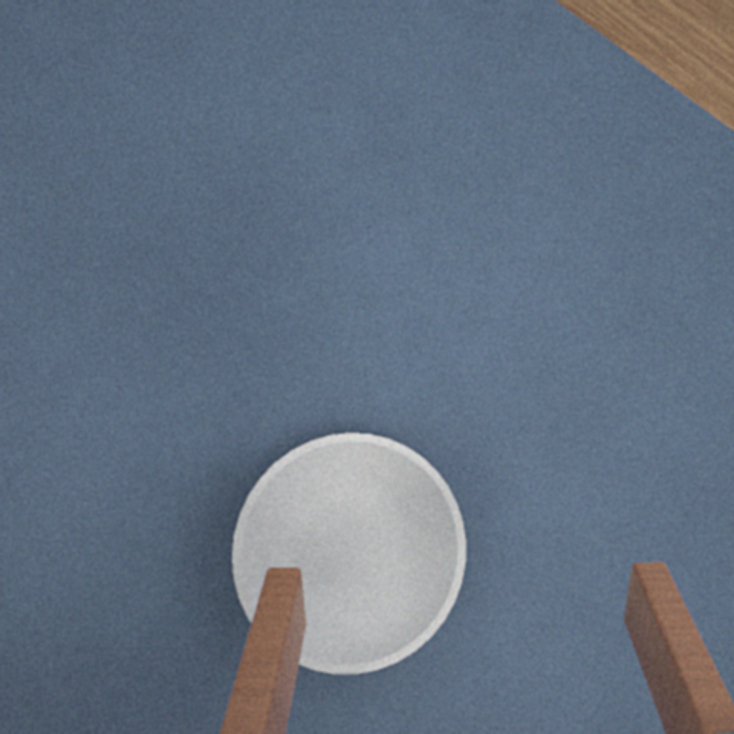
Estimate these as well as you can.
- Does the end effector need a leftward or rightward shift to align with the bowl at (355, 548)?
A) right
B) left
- B)
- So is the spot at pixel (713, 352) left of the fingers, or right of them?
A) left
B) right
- B)
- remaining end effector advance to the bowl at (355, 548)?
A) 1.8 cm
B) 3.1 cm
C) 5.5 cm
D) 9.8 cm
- D)
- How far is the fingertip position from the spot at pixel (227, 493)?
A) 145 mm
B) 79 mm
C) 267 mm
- A)
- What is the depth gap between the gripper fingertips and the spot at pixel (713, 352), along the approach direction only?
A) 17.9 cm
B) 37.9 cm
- A)
